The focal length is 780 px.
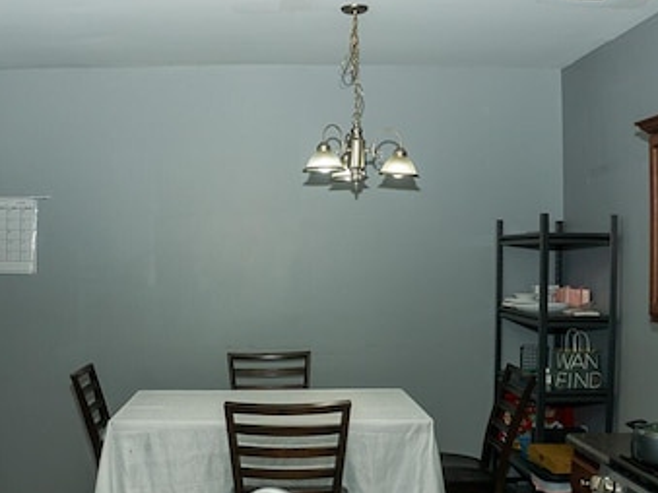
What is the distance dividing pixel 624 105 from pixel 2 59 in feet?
10.6

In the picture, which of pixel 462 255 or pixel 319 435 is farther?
pixel 462 255

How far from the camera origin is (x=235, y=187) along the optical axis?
178 inches

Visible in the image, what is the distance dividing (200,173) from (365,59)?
1.12m

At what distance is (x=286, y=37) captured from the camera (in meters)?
3.97

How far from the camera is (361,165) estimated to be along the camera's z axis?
3.59 meters

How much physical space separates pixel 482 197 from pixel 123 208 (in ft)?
6.83

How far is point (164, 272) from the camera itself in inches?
176

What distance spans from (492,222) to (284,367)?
1.47 meters

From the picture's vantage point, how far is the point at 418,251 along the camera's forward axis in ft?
15.2

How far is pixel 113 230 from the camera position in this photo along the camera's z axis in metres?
4.43

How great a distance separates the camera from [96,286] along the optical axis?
441 centimetres

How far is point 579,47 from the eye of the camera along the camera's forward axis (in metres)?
4.29

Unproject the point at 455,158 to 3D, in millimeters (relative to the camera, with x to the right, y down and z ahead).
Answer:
(717, -504, 4676)

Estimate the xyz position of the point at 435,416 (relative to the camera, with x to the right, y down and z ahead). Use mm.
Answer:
(616, 995, 4591)

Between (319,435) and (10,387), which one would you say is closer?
(319,435)

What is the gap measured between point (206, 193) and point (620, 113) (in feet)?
7.20

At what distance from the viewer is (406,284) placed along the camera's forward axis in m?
4.61

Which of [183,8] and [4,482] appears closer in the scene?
[183,8]

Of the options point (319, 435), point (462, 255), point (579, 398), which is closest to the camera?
point (319, 435)

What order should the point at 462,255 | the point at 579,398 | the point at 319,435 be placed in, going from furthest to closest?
the point at 462,255
the point at 579,398
the point at 319,435

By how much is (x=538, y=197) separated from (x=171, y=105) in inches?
86.2

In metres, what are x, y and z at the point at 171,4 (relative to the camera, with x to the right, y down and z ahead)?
(-0.68, -1.04, 3.39)
